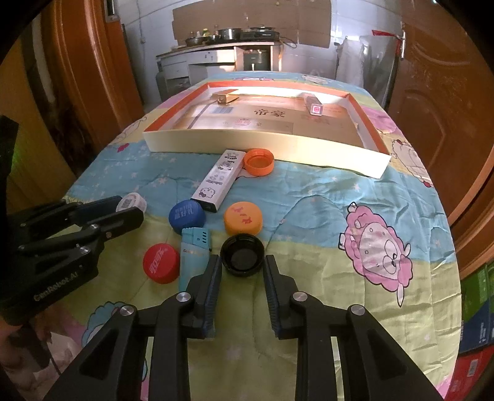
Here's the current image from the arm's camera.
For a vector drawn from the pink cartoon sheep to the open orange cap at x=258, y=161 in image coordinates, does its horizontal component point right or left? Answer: Left
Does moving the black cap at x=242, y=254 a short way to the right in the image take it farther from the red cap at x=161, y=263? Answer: Yes
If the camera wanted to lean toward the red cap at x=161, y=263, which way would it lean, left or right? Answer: Left
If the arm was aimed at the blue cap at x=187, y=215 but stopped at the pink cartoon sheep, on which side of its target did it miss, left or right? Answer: Right
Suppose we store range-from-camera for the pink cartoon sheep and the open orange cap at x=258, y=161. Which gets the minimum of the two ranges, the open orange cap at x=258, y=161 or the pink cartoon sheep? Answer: The pink cartoon sheep
